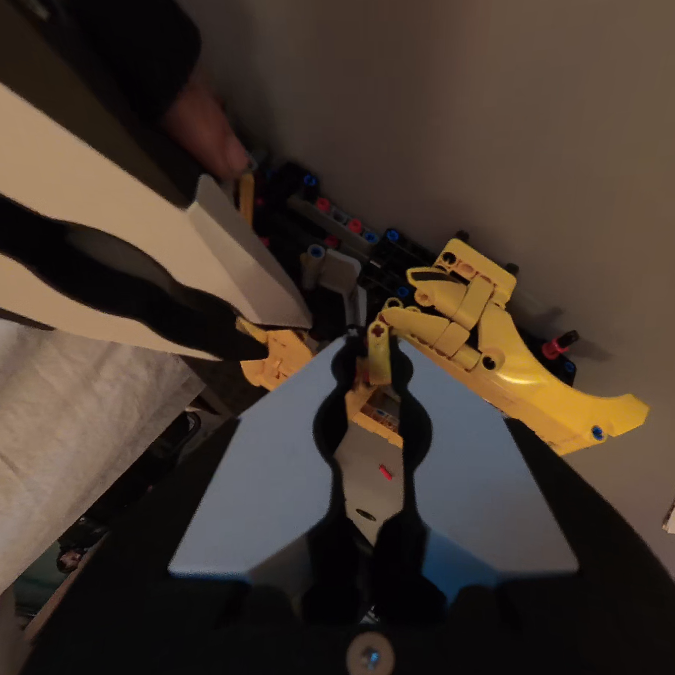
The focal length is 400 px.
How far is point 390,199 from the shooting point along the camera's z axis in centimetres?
16.8

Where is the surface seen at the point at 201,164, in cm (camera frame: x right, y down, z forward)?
(-3.7, -4.7, 12.2)

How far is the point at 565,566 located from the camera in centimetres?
5.7

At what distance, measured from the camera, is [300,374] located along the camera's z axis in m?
0.11

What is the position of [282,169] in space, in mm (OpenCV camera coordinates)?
(-21, -68, 178)

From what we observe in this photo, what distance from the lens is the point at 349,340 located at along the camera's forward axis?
127 mm

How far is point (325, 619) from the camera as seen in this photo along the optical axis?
1.17 m

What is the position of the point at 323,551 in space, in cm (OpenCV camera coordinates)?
(-0.2, 3.8, 6.8)

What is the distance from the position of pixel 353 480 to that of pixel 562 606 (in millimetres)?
453

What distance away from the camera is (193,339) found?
0.481ft

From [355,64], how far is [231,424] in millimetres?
120

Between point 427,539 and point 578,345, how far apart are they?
0.14 metres

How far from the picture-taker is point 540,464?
7.6 centimetres

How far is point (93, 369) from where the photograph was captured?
0.31m

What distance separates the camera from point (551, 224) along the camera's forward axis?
5.47 inches
